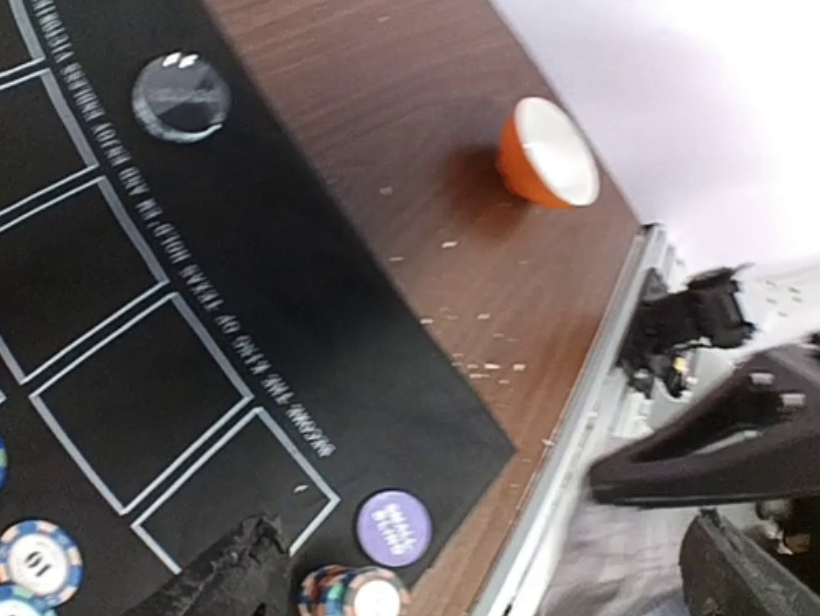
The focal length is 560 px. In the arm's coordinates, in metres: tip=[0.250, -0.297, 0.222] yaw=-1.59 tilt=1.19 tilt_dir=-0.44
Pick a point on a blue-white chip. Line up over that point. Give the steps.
Blue-white chip: pixel (38, 557)
Spot straight below the gripper: (184, 541)
Error right in the image: about -0.070 m
Error up in the image: about -0.024 m
Image right, in the arm's axes = (cos(yaw), sin(yaw)) = (cos(-1.59), sin(-1.59)) = (-0.019, -1.000)
Image up, in the arm's axes = (-sin(yaw), cos(yaw)) = (1.000, -0.019)
Move = error right * image right + error up * image up = -0.070 * (-0.019, -1.000) + (-0.024) * (1.000, -0.019) = (-0.023, 0.070) m
Target = tip + move = (0.250, -0.297) + (-0.023, 0.070) = (0.227, -0.227) m
Distance to move = sqrt((-0.023)^2 + 0.070^2) = 0.074 m
Already lined up (within 0.02 m)? 0.074 >= 0.02, so no
